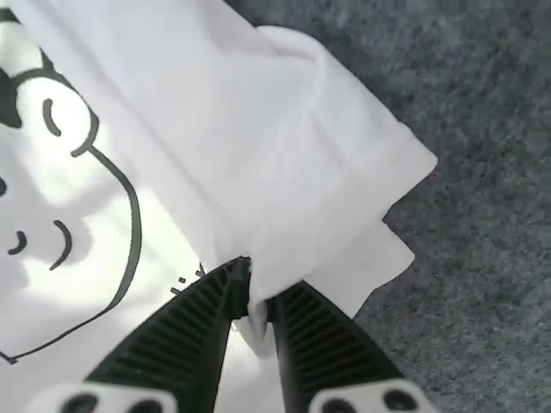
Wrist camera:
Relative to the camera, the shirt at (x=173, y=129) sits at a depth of 5.2 inches.
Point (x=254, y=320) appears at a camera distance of 5.0 inches.
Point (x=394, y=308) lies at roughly 6.8 inches from the camera.
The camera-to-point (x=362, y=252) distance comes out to 5.9 inches.
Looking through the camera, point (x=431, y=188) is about 6.2 inches away.
